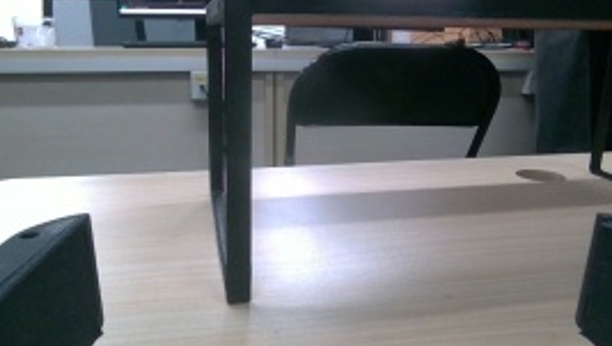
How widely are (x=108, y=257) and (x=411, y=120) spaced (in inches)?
27.17

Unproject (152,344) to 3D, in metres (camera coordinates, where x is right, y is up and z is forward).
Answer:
(-0.073, -0.081, 0.229)

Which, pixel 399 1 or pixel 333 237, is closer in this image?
pixel 399 1

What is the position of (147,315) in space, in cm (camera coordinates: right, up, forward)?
(-8.3, -7.5, 25.6)

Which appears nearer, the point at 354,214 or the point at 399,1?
the point at 399,1

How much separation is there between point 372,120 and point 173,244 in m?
0.606

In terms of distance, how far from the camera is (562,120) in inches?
53.26

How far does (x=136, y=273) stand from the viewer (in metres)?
0.305

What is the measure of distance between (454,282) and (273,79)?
1094 millimetres

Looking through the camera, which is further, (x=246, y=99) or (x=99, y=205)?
(x=99, y=205)

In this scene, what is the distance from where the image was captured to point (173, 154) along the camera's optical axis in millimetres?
1299

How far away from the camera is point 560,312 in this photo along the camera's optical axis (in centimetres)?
26.2

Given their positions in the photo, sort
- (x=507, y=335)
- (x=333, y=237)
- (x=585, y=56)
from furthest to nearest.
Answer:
(x=585, y=56) > (x=333, y=237) > (x=507, y=335)

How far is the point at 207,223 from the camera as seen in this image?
1.310 feet

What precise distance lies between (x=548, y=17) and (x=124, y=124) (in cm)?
114.9

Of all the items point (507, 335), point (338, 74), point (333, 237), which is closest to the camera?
point (507, 335)

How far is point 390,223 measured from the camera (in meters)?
0.399

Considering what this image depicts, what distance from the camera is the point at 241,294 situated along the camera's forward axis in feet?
0.882

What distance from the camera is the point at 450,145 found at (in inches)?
57.39

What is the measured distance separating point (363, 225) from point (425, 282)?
103 mm

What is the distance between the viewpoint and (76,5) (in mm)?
2135

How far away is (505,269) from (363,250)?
0.091 m

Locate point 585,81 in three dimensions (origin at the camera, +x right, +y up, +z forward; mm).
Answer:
(714, 233, 1306)
